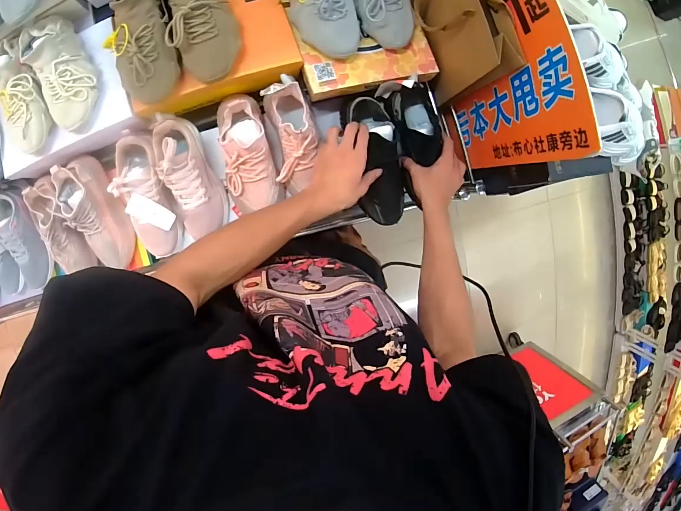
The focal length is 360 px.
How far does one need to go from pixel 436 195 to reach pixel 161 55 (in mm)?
470

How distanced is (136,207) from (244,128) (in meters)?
0.231

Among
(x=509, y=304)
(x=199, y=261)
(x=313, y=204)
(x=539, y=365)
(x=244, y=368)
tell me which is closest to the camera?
(x=244, y=368)

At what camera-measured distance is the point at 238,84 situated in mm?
526

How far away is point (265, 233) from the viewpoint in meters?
0.436

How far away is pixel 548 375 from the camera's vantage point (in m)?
1.336

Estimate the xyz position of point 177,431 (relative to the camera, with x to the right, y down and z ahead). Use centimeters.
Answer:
(-8.2, 9.5, 16.1)

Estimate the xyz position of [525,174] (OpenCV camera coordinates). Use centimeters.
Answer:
(30.2, -12.6, 51.2)

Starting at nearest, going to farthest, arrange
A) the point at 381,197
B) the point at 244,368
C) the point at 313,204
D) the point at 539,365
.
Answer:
the point at 244,368 < the point at 313,204 < the point at 381,197 < the point at 539,365

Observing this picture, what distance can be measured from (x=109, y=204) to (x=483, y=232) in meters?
1.524

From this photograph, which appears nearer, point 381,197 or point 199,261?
point 199,261

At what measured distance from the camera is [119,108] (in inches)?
18.39

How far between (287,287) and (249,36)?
0.415 metres

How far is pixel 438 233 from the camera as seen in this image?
534mm

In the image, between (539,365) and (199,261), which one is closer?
(199,261)

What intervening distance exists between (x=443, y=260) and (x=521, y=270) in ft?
4.525

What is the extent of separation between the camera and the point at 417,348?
293mm

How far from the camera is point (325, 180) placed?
527mm

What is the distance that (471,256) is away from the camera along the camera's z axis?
163.7 cm

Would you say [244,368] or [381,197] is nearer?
[244,368]

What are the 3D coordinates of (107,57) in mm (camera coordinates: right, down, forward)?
(-367, -346, 444)

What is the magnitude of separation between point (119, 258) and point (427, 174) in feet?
1.867

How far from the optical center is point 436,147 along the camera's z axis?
0.581 metres
